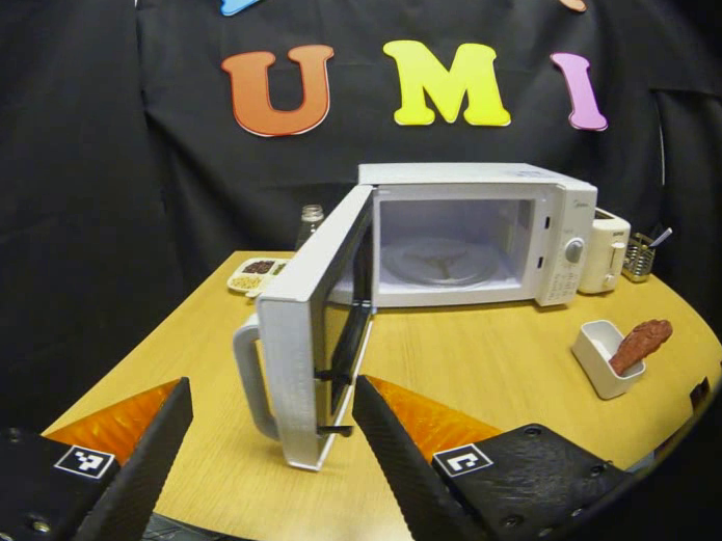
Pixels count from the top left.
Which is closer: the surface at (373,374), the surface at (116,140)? The surface at (373,374)
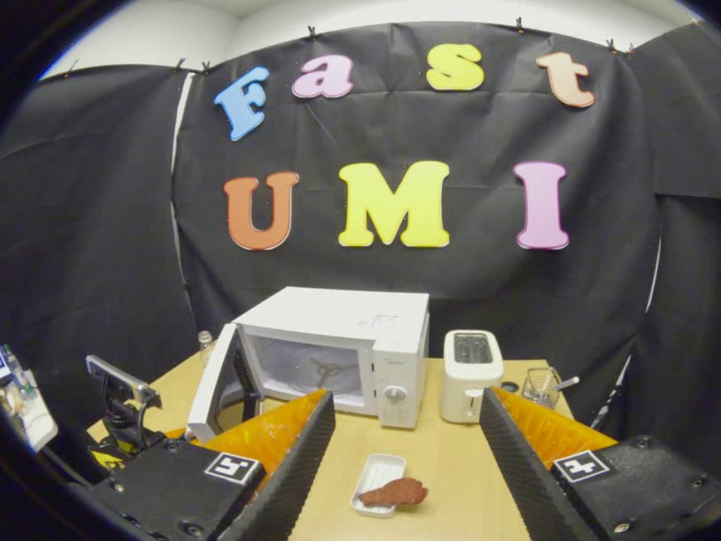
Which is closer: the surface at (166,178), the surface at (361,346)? The surface at (361,346)
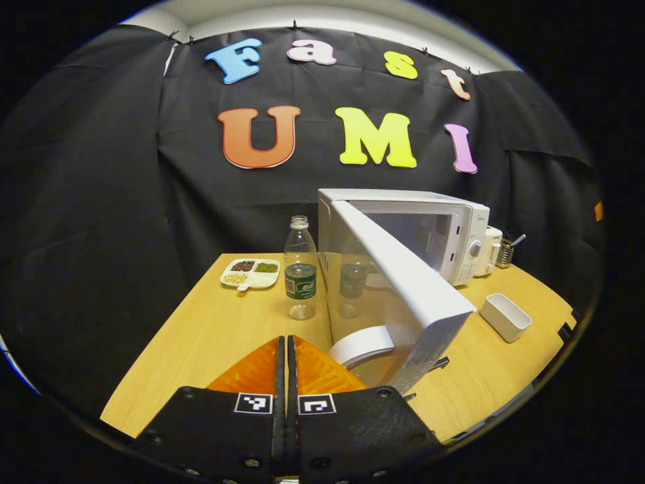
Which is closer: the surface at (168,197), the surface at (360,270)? The surface at (360,270)
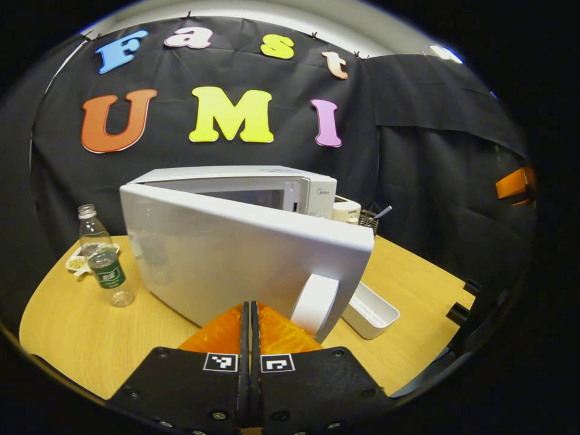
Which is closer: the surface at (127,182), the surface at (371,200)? The surface at (127,182)
